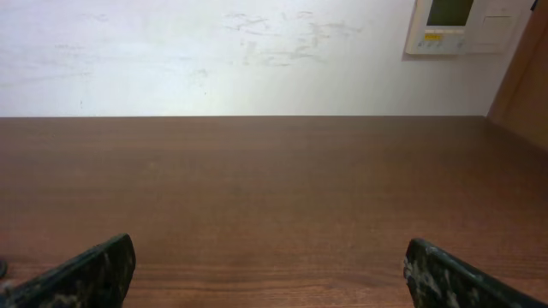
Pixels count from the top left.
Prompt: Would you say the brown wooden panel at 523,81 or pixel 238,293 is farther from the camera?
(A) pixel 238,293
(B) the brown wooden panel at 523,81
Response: (B) the brown wooden panel at 523,81

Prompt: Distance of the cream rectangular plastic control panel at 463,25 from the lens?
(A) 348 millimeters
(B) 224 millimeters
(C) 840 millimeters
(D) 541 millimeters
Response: (D) 541 millimeters

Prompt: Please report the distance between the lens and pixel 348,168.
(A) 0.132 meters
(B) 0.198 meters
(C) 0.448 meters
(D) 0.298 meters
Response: (C) 0.448 meters

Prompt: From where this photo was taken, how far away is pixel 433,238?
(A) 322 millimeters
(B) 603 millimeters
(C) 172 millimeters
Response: (A) 322 millimeters

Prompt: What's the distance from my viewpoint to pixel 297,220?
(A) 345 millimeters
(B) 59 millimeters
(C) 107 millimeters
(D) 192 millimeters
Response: (A) 345 millimeters

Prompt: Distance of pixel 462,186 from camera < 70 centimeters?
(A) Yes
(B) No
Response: (A) Yes

